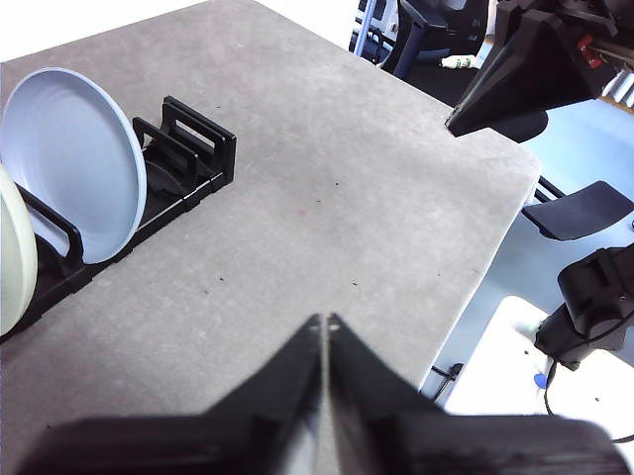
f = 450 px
**Tell me by how much the spot at pixel (x=280, y=327) is farther from the camera than the spot at pixel (x=281, y=387). I need it in centimetres.**
It's 41.8 centimeters deeper.

**From where this photo was taken, how far away is the spot at pixel (x=263, y=410) in centimetres?**
Roughly 7.9 centimeters from the viewpoint.

**Along the viewing direction, how far away is the spot at pixel (x=258, y=114) in centimetres?**
Roughly 76.4 centimeters from the viewpoint.

**Please estimate how far the spot at pixel (x=258, y=114) lies from the spot at pixel (x=175, y=257). I need it in centimetres.**
Best guess: 33.1 centimeters.

**In this picture, how far from the camera is the spot at pixel (x=175, y=257) in centimetres?**
Close to 53.9 centimeters.

**how far away is the spot at pixel (x=329, y=439) from the camera in this shot
I need it in centimetres.**
Roughly 43.9 centimeters from the viewpoint.

